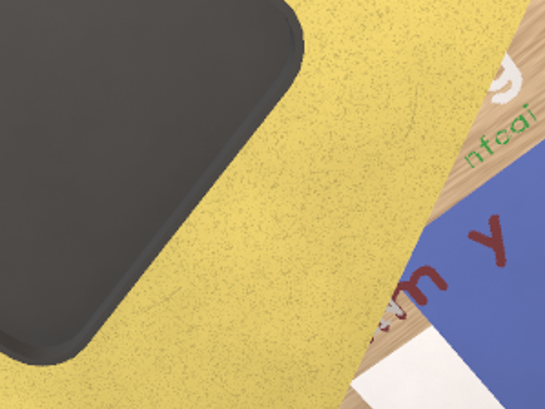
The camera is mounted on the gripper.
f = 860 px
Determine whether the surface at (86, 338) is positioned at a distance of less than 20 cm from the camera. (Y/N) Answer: N
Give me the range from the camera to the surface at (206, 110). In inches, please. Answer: It's 13.9 in away.
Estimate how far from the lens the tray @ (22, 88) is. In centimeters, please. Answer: Somewhere near 34.0 cm.
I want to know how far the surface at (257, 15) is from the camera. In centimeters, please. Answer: 34.3 cm, roughly.
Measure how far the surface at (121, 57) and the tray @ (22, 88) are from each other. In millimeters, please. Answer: Around 42 mm.
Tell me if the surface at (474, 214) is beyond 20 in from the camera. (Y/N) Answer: N
